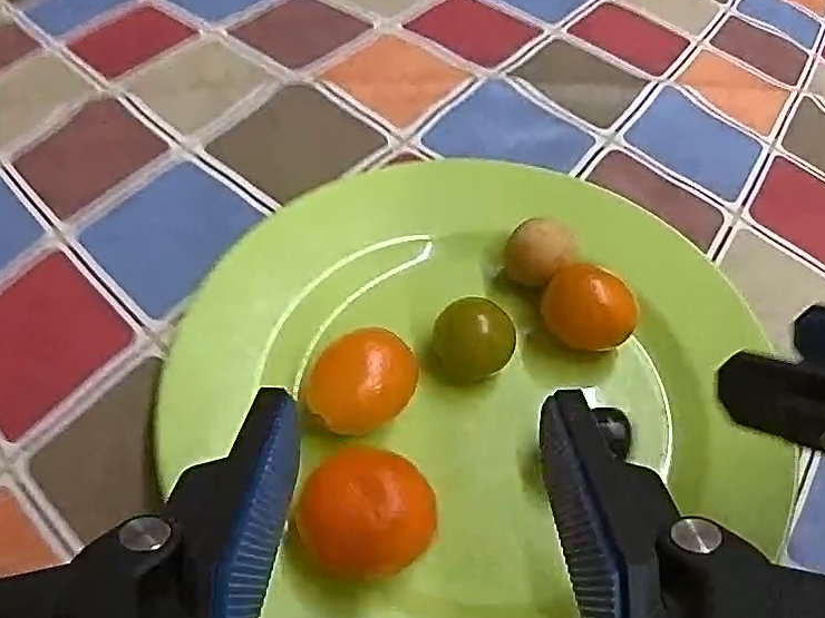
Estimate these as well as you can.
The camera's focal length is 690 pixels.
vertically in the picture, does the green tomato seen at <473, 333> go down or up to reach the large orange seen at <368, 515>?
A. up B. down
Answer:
B
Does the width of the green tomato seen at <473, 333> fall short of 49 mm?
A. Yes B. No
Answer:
A
